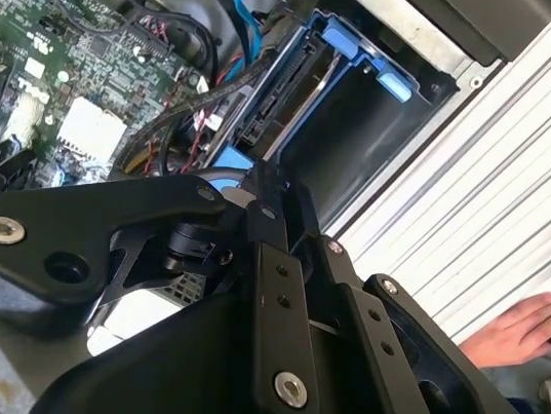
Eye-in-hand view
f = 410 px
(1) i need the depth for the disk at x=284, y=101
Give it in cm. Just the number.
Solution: 19.1
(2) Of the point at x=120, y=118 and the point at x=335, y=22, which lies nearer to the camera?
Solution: point at x=335, y=22
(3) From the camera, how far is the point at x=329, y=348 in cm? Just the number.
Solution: 8.8
